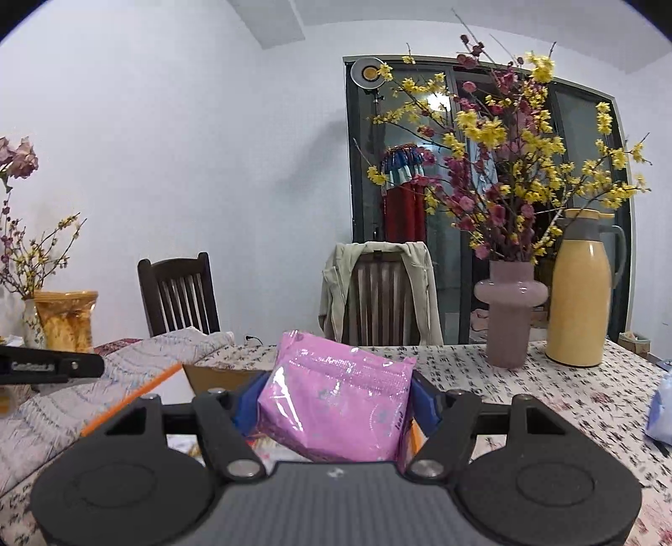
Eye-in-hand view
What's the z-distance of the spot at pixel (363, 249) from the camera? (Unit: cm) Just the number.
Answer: 139.7
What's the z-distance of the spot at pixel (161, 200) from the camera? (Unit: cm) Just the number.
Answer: 97.6
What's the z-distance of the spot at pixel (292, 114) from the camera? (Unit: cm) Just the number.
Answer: 179.2
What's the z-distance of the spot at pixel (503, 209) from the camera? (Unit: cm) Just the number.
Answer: 45.2
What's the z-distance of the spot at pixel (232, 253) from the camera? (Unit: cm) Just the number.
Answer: 156.2
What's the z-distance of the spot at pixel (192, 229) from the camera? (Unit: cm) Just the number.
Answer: 118.4
